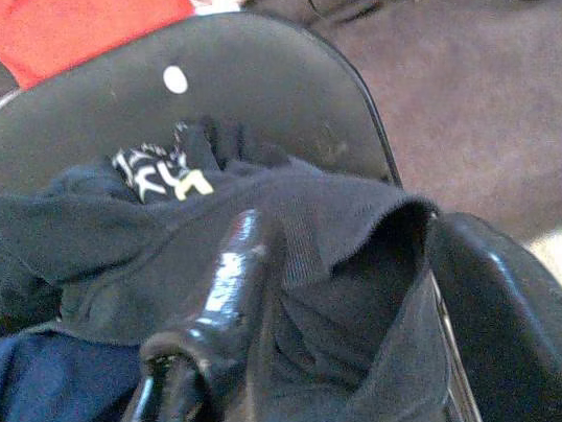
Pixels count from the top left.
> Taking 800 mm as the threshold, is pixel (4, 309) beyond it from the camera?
Nope.
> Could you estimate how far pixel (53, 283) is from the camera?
Roughly 303 mm from the viewpoint.
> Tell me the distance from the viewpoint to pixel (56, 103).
That's 398 mm.
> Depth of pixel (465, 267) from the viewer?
Its depth is about 84 mm.
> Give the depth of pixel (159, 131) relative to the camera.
About 386 mm from the camera.
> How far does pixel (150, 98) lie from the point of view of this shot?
Pixel (150, 98) sits about 381 mm away.
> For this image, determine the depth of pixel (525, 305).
65 mm or so.
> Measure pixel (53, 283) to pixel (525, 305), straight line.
Looks like 311 mm.
